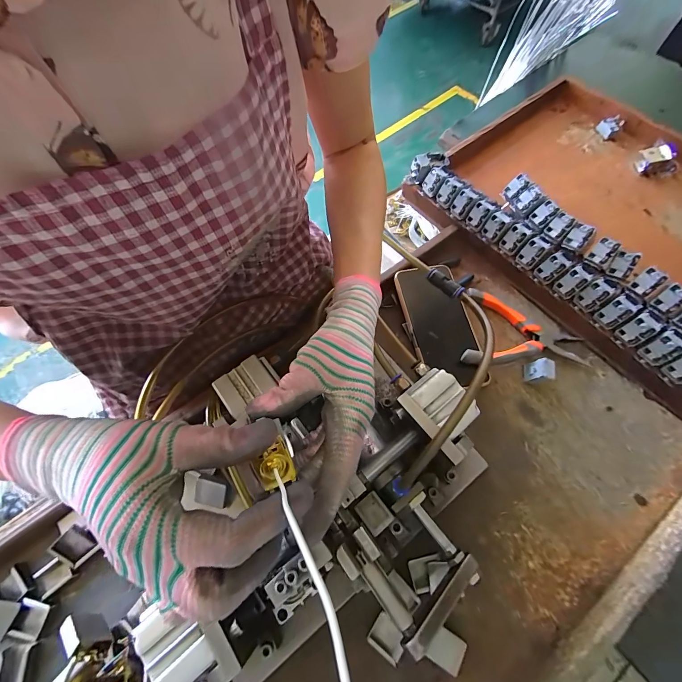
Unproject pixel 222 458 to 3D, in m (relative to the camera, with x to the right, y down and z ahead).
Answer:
(-0.068, 0.067, 0.186)

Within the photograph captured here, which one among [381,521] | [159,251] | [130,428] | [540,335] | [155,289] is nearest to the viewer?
[130,428]

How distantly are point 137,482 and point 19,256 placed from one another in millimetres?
139

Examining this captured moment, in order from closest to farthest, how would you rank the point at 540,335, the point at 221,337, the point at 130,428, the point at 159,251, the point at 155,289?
the point at 130,428 < the point at 159,251 < the point at 155,289 < the point at 221,337 < the point at 540,335

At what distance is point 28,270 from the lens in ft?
0.602

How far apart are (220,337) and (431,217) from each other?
1.151 ft

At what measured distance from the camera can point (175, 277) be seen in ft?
0.769

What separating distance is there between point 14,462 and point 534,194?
0.562 meters

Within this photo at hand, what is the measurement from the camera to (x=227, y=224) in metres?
0.217

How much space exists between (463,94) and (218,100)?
233.6 cm

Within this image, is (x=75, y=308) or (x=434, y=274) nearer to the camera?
(x=75, y=308)

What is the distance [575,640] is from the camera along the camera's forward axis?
0.893ft

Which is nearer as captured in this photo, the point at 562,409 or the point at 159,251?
the point at 159,251

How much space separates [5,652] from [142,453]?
0.321 meters

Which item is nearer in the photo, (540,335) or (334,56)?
(334,56)

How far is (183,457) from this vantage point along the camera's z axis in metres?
0.180

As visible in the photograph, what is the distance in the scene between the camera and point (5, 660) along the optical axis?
0.292 meters

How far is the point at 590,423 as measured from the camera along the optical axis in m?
0.357

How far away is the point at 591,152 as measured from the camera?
55.1 centimetres

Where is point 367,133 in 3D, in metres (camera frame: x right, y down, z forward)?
(0.026, -0.209, 0.326)

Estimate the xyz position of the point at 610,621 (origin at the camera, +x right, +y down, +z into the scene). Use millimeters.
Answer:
(224, 233, 269)

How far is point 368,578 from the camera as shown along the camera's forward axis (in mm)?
253

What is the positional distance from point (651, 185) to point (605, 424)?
1.323 ft
